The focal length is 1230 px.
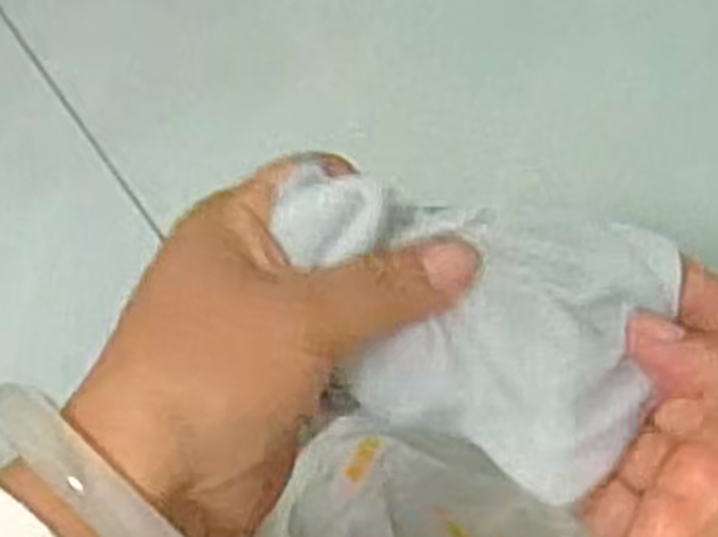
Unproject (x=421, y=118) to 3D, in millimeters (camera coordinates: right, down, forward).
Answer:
(48, -115, 946)

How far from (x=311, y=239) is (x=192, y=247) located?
33mm

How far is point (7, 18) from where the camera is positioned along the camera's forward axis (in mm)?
947

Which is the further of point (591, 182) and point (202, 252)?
point (591, 182)

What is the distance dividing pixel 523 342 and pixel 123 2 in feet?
2.33

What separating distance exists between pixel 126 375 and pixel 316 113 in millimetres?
645

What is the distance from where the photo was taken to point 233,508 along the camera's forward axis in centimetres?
31.9

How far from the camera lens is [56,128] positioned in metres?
0.92

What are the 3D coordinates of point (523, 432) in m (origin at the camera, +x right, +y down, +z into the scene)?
(0.045, 0.045, 0.335)

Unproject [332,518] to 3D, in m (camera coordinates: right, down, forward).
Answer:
(-0.017, 0.155, 0.761)

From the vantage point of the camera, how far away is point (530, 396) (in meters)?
0.33

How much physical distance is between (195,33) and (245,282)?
26.85 inches

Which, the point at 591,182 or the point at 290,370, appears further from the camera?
the point at 591,182

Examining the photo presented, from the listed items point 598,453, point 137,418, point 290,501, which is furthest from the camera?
point 290,501

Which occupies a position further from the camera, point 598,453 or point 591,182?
point 591,182

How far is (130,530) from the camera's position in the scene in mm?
294

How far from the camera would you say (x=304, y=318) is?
1.037 ft

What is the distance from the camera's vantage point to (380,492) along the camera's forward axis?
76.3 cm

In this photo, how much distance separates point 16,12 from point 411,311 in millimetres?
700

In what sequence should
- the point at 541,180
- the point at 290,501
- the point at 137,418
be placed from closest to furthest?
the point at 137,418
the point at 290,501
the point at 541,180

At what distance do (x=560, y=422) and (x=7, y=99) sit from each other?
0.70 m

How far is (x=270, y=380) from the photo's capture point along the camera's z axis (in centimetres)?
30.9

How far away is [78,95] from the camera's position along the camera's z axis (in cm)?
93.1
